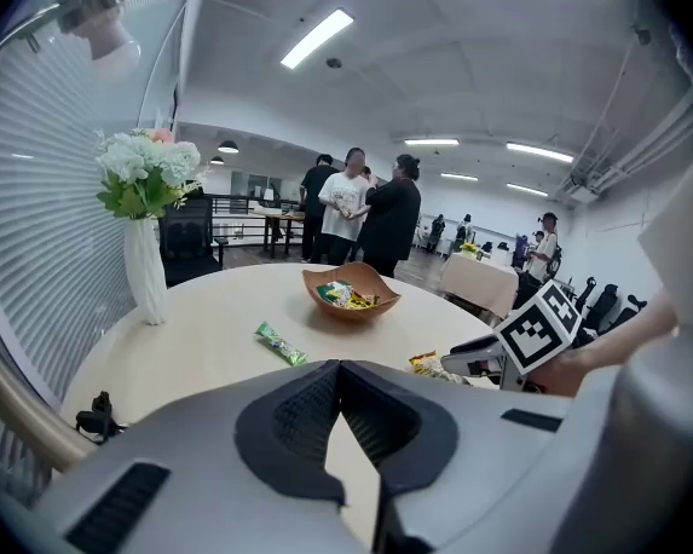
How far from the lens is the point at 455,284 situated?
2.08 metres

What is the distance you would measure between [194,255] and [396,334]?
173.1 cm

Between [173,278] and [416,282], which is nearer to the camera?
[173,278]

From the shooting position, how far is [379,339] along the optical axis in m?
0.39

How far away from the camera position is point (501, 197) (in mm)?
4351

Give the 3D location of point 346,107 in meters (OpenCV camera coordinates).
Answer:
(0.042, -3.591, 3.006)

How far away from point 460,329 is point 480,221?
6019 millimetres

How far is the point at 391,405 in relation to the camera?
0.07m

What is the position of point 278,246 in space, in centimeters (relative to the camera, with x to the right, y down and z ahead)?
(-130.7, -59.7, 335.5)

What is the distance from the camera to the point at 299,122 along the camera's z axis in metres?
2.77

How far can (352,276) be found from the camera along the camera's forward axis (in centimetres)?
55.4

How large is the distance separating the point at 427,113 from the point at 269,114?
3089 mm

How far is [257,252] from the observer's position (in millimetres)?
2964

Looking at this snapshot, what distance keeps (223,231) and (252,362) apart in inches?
137.93

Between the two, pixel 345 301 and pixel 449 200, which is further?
pixel 449 200

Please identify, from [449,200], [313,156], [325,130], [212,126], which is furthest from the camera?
[449,200]

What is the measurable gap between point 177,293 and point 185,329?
16.6cm

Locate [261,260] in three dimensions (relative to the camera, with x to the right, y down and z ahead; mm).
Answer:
(-1297, -249, 2625)

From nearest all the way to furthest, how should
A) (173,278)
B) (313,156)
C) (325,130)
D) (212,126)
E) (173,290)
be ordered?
1. (173,290)
2. (173,278)
3. (212,126)
4. (325,130)
5. (313,156)

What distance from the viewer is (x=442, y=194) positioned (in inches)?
202.07

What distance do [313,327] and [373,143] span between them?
16.251 ft

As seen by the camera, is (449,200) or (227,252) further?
(449,200)

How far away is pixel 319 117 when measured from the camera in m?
2.92
